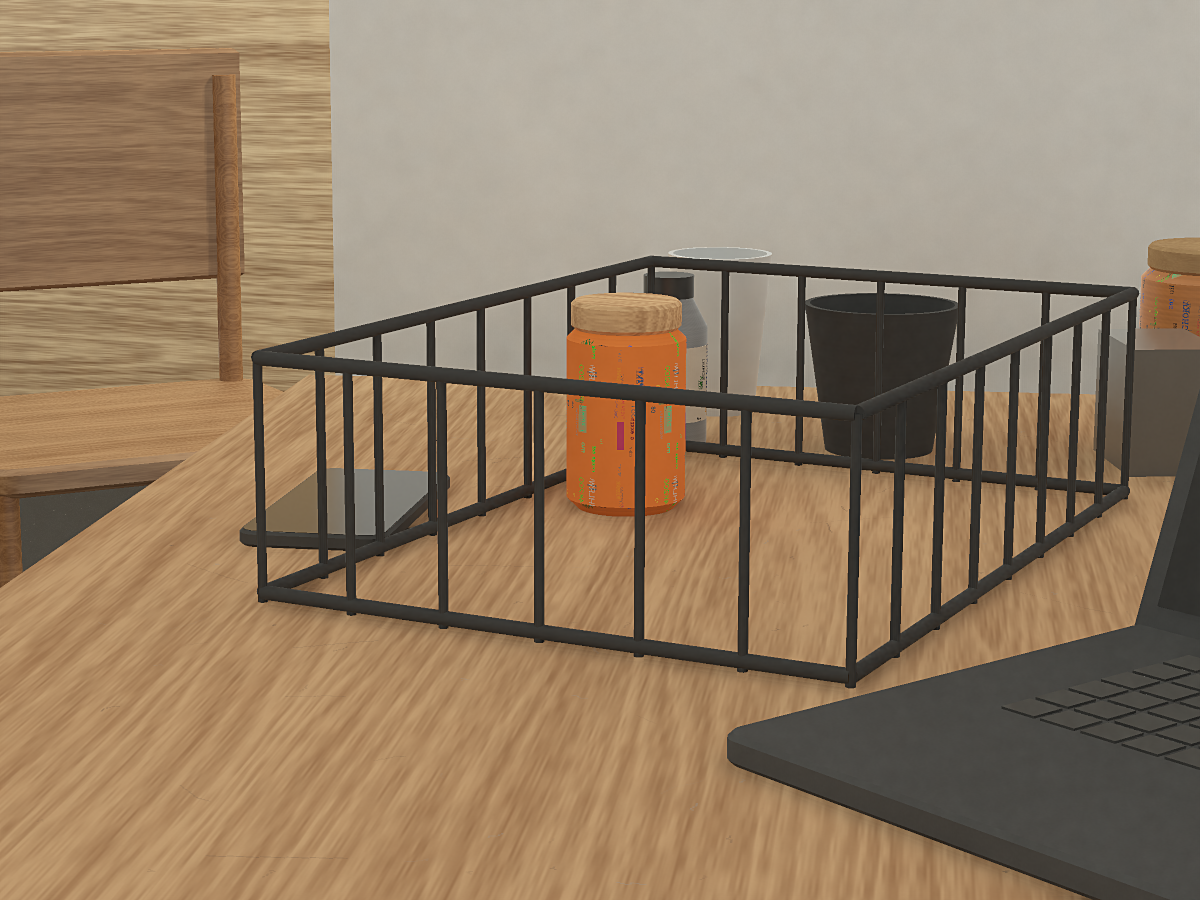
Taking depth into account, what's the distance between the phone at x=301, y=510 and the cup at x=902, y=363? Answer in a sentence. Answer: The estimated distance from the cup at x=902, y=363 to the phone at x=301, y=510 is 37 cm.
Tell me the distance from the camera to the block at x=1152, y=399. Answer in a sentence. Answer: Seen from the camera, the block at x=1152, y=399 lies at a depth of 140 cm.
the depth at the phone at x=301, y=510? Answer in a sentence. Answer: The phone at x=301, y=510 appears at a camera distance of 128 cm.
Can you tell how far the jar at x=606, y=426 is from the camera? Answer in a sentence. Answer: Seen from the camera, the jar at x=606, y=426 lies at a depth of 129 cm.
How far back from the lens is the cup at x=902, y=363? Answer in a sentence. Answer: Measured from the camera, the cup at x=902, y=363 is 143 cm away.
Could you estimate how much farther the spot at pixel x=899, y=304 is from the camera than the spot at pixel x=624, y=326? Answer in a sentence. Answer: Compared with the spot at pixel x=624, y=326, the spot at pixel x=899, y=304 is farther from the lens by 22 cm.
From this vantage point, how far off is the spot at pixel x=66, y=76? Answer in a sentence. Answer: The spot at pixel x=66, y=76 appears at a camera distance of 284 cm.
Distance of the block at x=1152, y=399 relative to the jar at x=606, y=426? Answer in a sentence. Answer: The Euclidean distance from the jar at x=606, y=426 to the block at x=1152, y=399 measures 32 cm.
